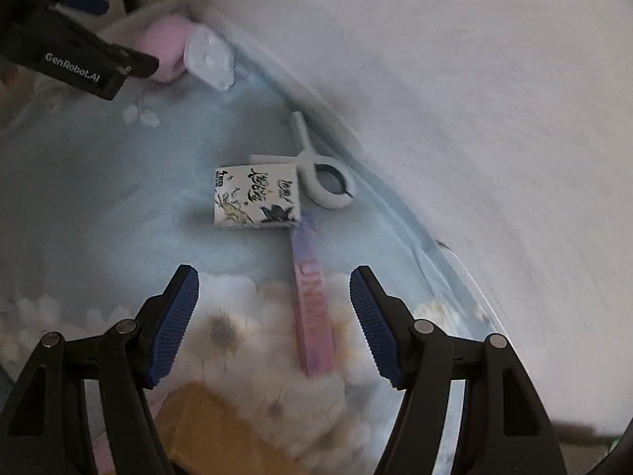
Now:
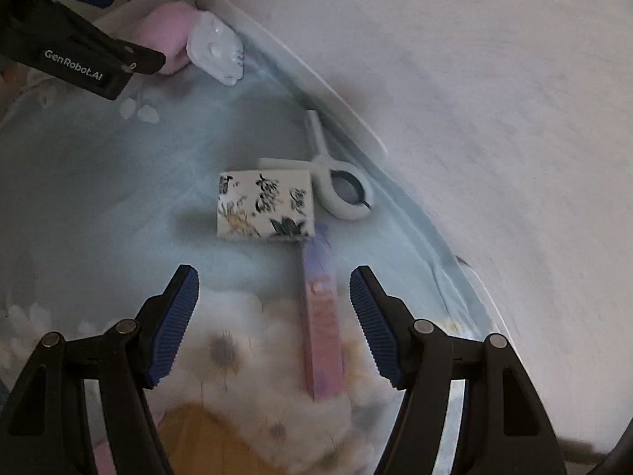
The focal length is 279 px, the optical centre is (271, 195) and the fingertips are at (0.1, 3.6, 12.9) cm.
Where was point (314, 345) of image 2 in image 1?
[305, 323]
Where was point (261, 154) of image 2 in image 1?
[252, 151]
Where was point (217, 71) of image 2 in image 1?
[211, 78]
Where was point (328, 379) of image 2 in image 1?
[319, 356]
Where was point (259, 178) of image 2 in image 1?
[251, 172]
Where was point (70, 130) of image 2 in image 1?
[75, 134]
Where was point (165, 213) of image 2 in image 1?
[165, 208]
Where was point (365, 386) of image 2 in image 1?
[356, 365]
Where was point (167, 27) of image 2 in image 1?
[165, 39]
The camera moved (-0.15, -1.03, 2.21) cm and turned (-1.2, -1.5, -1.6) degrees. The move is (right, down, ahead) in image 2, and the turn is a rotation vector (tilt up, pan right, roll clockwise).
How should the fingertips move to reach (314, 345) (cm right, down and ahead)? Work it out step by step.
Same point in image 1: (305, 323)
Lens distortion: too large to triangulate
Depth by eye ≈ 16.4 cm
Right of the camera ≈ 2.8 cm
Down from the camera ≈ 10.0 cm
From the fingertips = (right, down, depth) - fingertips = (2.8, 10.0, 16.4) - (0.1, 3.6, 12.9) = (2.7, 6.4, 3.5) cm
Between the fingers? no
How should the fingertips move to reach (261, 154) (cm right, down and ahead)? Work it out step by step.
Same point in image 1: (252, 151)
Lens distortion: small
With the camera's turn undone = (252, 151) rotated by (1.2, 1.5, 1.6) degrees = (261, 145)
Parallax in y = 145 - 154 = -9 px, too small to triangulate
Depth by eye ≈ 20.4 cm
Right of the camera = (x - centre x) · depth / focal length = (261 - 271) · 20.4 / 279 = -0.7 cm
Down from the camera = (y - centre y) · depth / focal length = (154 - 195) · 20.4 / 279 = -3.0 cm
From the fingertips = (right, down, depth) - fingertips = (-0.7, -3.0, 20.4) - (0.1, 3.6, 12.9) = (-0.8, -6.6, 7.5) cm
Between the fingers? no
